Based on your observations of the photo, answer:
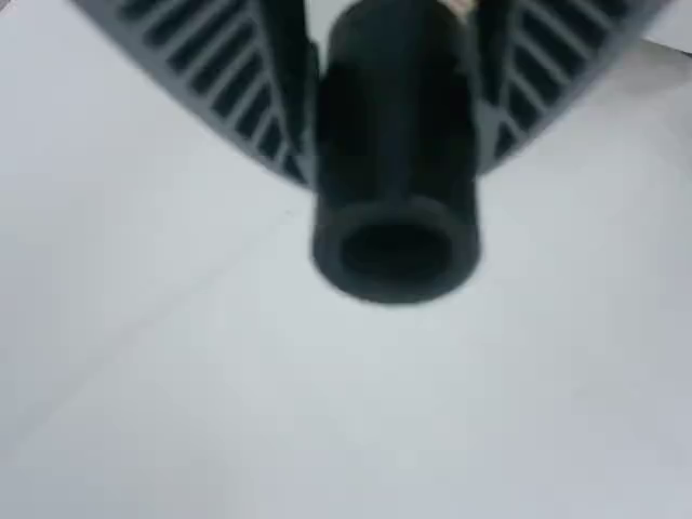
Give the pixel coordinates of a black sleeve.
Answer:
[395,233]

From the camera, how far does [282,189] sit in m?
0.235

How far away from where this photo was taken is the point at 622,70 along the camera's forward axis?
0.737ft

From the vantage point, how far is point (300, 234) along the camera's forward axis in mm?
241

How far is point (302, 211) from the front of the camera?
0.781 feet

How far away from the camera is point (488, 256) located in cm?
24.6
